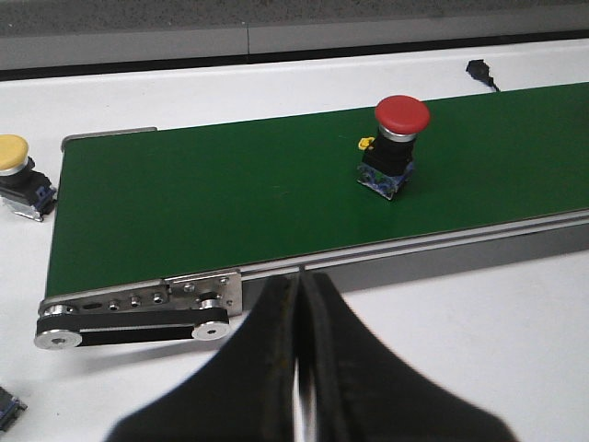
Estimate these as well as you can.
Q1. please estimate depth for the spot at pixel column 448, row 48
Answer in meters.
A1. 0.626 meters

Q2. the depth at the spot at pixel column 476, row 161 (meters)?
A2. 0.392 meters

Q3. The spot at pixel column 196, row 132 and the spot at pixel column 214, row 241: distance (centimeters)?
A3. 11.9 centimeters

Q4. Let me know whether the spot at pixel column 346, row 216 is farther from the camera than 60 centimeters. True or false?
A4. false

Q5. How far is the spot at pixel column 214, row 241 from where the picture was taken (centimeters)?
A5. 33.0 centimeters

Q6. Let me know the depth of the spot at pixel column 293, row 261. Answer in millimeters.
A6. 327 millimeters

